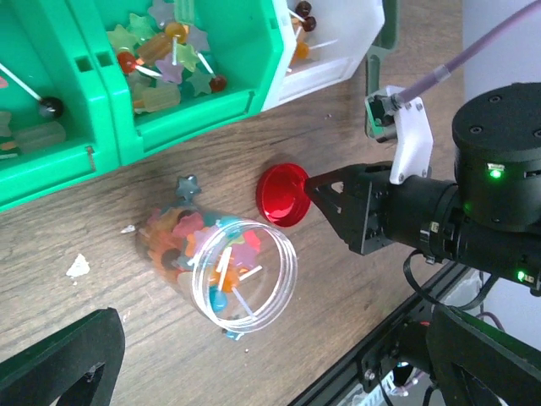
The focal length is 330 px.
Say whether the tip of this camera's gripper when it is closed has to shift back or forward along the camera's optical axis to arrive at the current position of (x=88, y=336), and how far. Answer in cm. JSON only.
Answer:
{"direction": "back", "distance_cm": 1.7}

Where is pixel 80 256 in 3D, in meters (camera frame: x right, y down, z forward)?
(-0.140, 0.037, 0.237)

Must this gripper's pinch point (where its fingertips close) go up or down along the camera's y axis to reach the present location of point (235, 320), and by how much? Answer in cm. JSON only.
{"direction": "down", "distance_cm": 3.1}

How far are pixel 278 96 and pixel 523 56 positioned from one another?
1.583 feet

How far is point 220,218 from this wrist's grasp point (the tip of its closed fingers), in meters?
0.126

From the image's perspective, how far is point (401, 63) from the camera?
0.442m

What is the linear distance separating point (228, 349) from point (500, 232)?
257 mm

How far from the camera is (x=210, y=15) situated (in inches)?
10.00

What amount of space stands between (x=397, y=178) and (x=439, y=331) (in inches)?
7.20

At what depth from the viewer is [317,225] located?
38.1cm

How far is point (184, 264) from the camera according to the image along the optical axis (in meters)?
0.194

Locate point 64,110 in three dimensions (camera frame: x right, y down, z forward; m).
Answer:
(-0.134, -0.061, 0.209)

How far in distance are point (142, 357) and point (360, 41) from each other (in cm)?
33.7

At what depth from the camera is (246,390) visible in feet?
1.140

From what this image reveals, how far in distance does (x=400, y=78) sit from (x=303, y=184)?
22.8 centimetres

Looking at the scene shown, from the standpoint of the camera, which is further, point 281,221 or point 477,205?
point 281,221

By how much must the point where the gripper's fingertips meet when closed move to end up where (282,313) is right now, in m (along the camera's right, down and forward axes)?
(0.009, 0.084, 0.272)

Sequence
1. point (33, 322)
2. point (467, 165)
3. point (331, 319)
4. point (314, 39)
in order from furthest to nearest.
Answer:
point (331, 319) → point (314, 39) → point (33, 322) → point (467, 165)

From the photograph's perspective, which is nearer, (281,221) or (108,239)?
(108,239)

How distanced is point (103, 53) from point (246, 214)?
0.190 m

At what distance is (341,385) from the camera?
44.7cm

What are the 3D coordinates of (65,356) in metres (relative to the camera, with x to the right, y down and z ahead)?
(-0.044, 0.032, 0.070)

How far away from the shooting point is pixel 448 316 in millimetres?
84

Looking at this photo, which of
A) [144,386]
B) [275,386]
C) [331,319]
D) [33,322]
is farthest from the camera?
[331,319]

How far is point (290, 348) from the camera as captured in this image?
0.380 meters

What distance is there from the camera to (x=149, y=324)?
27.5cm

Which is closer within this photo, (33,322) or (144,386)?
(33,322)
